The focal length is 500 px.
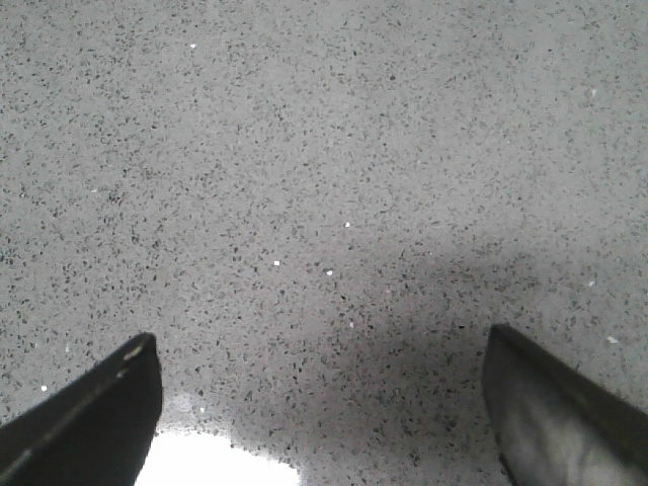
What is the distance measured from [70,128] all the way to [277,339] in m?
0.167

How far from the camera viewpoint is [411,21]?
301 mm

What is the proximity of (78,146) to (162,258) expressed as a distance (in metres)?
0.083

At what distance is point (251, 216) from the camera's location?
0.877ft

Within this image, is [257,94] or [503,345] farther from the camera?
[257,94]

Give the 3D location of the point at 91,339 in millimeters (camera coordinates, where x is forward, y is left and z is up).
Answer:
(250, 114, -54)

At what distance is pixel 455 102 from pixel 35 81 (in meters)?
0.242

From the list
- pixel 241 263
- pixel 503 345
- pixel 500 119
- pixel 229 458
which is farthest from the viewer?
pixel 500 119

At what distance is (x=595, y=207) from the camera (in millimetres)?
268

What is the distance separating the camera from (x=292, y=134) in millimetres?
281

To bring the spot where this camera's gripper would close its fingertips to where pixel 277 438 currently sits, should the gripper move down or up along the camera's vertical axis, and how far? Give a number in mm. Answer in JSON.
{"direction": "down", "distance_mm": 66}

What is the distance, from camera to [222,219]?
0.876 feet

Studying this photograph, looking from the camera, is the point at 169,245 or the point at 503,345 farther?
the point at 169,245

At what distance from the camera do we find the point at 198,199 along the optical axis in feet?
0.887

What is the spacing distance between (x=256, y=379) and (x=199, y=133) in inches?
5.42

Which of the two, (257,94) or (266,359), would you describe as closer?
(266,359)

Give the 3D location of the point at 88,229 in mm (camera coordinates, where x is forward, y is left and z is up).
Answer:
(266, 123, 1)

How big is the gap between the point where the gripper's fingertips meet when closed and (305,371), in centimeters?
13.4

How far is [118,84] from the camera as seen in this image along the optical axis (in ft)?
0.952

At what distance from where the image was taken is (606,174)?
273 mm

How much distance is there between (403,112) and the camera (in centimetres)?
28.4

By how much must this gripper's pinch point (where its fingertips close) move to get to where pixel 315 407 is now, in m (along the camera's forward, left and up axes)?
(0.124, 0.006, -0.053)

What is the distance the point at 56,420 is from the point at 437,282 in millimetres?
206

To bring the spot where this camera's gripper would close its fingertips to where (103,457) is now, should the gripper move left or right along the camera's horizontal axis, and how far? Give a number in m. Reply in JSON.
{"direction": "left", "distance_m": 0.039}

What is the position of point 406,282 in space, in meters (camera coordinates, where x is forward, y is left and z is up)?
(0.257, -0.044, -0.027)

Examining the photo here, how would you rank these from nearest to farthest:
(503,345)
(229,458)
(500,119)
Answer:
(503,345) → (229,458) → (500,119)

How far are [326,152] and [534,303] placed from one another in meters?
0.134
